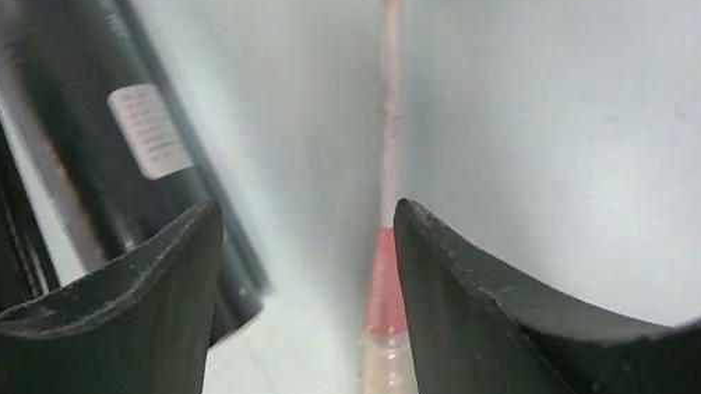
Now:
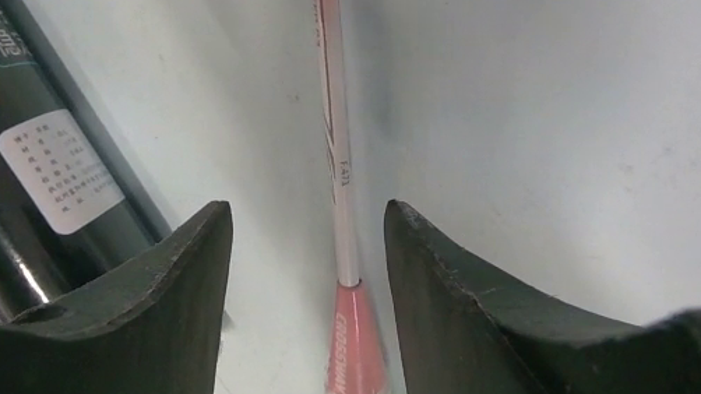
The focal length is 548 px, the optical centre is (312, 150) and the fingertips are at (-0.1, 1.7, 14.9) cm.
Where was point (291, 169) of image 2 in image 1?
[346, 134]
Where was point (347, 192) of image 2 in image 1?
[394, 143]
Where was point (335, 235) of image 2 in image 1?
[382, 180]
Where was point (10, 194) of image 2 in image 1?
[112, 145]
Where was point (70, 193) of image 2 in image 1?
[159, 147]
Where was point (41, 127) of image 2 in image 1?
[139, 94]
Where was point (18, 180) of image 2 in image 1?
[121, 132]
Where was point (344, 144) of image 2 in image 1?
[396, 103]
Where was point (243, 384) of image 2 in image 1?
[275, 354]
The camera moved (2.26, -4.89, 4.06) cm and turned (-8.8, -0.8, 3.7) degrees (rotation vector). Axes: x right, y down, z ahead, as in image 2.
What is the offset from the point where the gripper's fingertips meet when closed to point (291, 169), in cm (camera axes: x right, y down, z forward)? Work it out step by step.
In image 1: (346, 134)
Lens distortion: small
Corrected for the turn = (346, 134) rotated by (8.8, 0.8, -3.7) degrees = (350, 46)
Parallax in y = 46 - 169 = -123 px
Pixels from centre = 46 - 150 = -104 px
Depth = (focal length · move down - pixels from centre · move ahead) / parallax = (548 · (-4.89) - (-104) · 4.06) / (-123) = (-2679.72 - (-422.24)) / (-123) = -2257.48 / (-123) = 18.4 cm
Right of the camera = (x - centre x) · depth / focal length = (291 - 312) · 18.4 / 548 = -0.7 cm
Down from the camera = (y - centre y) · depth / focal length = (169 - 150) · 18.4 / 548 = 0.6 cm
From the fingertips = (right, down, depth) - fingertips = (-0.7, 0.6, 18.4) - (-0.1, 1.7, 14.9) = (-0.6, -1.1, 3.5) cm
Would closing now pinch that exact spot? no
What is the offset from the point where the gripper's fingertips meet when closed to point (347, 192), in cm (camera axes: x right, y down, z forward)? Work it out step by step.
In image 1: (394, 143)
Lens distortion: small
Corrected for the turn = (394, 143) rotated by (8.8, 0.8, -3.7) degrees = (400, 52)
Parallax in y = 52 - 192 = -140 px
Pixels from centre = 52 - 150 = -98 px
Depth = (focal length · move down - pixels from centre · move ahead) / parallax = (548 · (-4.89) - (-98) · 4.06) / (-140) = (-2679.72 - (-397.88)) / (-140) = -2281.84 / (-140) = 16.3 cm
Right of the camera = (x - centre x) · depth / focal length = (347 - 312) · 16.3 / 548 = 1.0 cm
Down from the camera = (y - centre y) · depth / focal length = (192 - 150) · 16.3 / 548 = 1.2 cm
From the fingertips = (right, down, depth) - fingertips = (1.0, 1.2, 16.3) - (-0.1, 1.7, 14.9) = (1.1, -0.5, 1.4) cm
Would closing now pinch that exact spot? maybe
